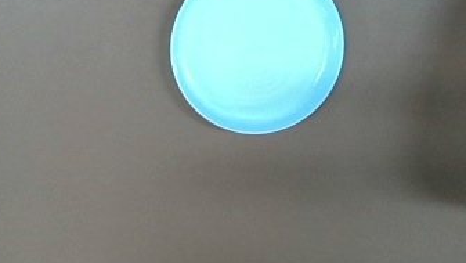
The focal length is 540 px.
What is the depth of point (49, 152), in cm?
61.3
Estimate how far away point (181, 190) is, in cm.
62.0
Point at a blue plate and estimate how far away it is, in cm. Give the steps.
Position in the image: (259, 29)
Opposite edges: (170, 47), (343, 47)
Size in pixels = 343 - 170 = 173 px
Real size ≈ 18.6 cm
Depth = focal length * real size / size in pixels = 540 * 18.6 / 173 = 58.1 cm
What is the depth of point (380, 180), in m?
0.618
